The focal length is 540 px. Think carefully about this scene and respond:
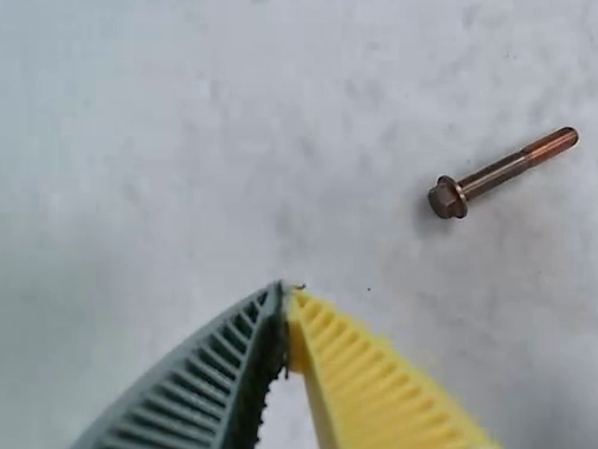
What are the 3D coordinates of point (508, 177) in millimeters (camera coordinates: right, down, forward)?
(86, -20, 219)

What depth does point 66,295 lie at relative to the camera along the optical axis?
0.749 ft

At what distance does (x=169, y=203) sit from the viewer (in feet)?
0.76

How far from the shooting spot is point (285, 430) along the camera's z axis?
0.724 ft

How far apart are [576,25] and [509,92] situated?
0.149 ft

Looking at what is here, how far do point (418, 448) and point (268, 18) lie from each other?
0.20m

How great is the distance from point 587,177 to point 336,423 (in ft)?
0.63

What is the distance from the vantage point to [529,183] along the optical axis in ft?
0.76

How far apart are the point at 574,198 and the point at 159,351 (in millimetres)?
188

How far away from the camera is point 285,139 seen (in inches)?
9.23

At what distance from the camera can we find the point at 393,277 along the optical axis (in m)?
0.23

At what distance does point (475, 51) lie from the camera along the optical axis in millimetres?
238

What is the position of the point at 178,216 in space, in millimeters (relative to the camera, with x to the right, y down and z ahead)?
(-52, -4, 231)

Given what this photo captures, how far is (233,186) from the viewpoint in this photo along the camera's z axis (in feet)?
0.76
